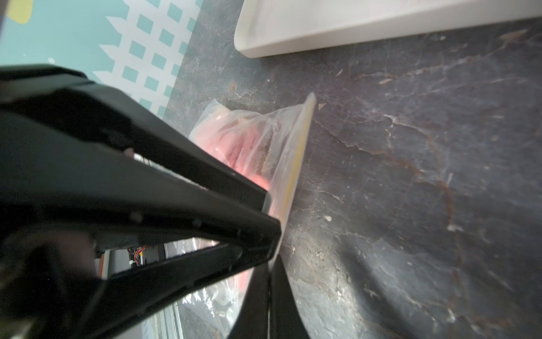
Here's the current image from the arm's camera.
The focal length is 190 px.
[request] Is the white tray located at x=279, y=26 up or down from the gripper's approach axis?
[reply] up
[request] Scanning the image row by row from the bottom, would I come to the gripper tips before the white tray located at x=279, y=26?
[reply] yes
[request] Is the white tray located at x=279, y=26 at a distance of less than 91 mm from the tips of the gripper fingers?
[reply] no
